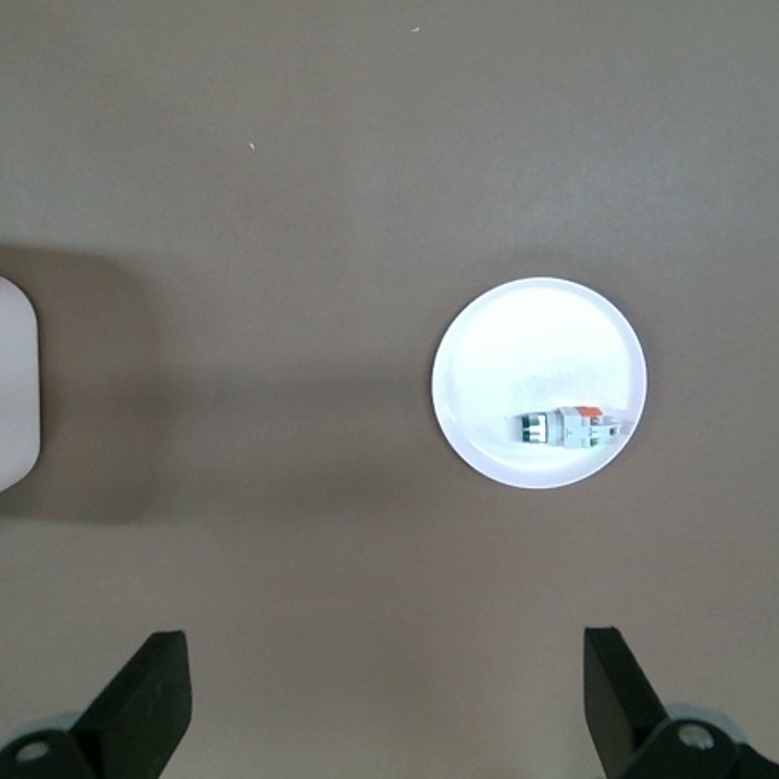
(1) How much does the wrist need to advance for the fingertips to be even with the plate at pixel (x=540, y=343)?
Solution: About 426 mm
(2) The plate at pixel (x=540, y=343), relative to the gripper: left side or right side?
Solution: Right
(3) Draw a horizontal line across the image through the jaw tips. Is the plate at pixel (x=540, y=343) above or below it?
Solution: Above
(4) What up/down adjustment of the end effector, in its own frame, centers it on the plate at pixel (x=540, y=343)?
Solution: 57 mm up
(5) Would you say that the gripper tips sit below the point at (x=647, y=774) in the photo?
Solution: No
